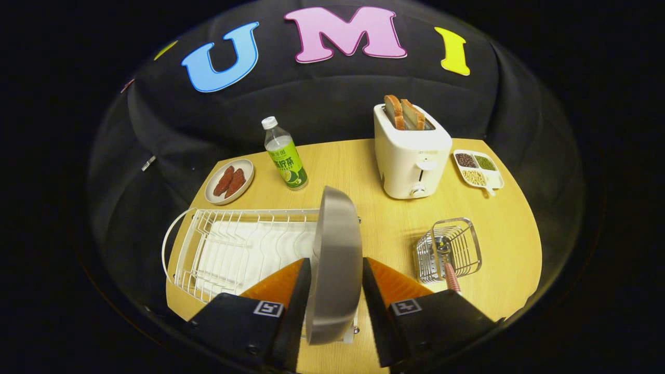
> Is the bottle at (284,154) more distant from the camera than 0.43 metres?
No
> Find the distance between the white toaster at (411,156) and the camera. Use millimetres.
Approximately 253 millimetres.
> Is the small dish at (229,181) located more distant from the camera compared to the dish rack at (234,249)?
Yes
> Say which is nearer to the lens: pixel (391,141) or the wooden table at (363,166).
Pretty sure it's pixel (391,141).
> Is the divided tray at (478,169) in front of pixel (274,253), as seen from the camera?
No
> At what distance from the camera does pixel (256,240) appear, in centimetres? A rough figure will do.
Maybe 33 centimetres.
